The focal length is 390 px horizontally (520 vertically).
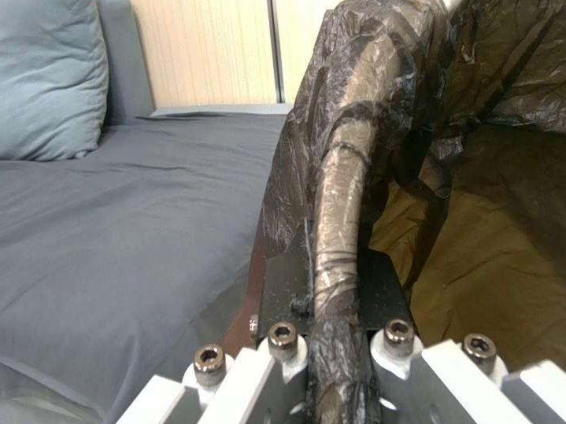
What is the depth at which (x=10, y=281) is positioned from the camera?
0.53 metres

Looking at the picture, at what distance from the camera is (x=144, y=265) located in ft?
1.70

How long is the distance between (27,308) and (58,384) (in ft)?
0.28

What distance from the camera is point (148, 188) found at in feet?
2.35

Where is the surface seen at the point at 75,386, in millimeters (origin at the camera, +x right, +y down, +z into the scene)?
(-237, 150, 438)

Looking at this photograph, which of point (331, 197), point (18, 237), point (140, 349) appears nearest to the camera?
point (331, 197)

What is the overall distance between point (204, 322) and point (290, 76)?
68.0cm

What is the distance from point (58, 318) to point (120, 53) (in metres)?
0.76

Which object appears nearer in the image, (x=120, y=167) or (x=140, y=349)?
(x=140, y=349)

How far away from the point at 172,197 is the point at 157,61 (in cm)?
60.3

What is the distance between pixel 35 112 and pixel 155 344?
738 mm

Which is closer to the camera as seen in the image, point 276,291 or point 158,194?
point 276,291

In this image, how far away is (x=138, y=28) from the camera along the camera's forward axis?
1133mm

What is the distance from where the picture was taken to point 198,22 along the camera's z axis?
1.06 m

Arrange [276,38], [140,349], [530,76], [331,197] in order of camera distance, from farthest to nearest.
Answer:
[276,38]
[140,349]
[530,76]
[331,197]

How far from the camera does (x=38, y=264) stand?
54.9 centimetres

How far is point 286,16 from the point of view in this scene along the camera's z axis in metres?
0.97

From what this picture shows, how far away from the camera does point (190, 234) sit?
0.57 metres

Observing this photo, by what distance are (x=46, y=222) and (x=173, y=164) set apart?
24.2 cm

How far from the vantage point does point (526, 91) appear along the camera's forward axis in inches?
7.03

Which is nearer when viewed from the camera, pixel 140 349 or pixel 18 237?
pixel 140 349

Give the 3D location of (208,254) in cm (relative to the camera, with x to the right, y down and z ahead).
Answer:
(-10.3, 4.4, 53.0)

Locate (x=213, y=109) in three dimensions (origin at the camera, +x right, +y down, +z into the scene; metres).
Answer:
(-0.191, -0.210, 1.068)
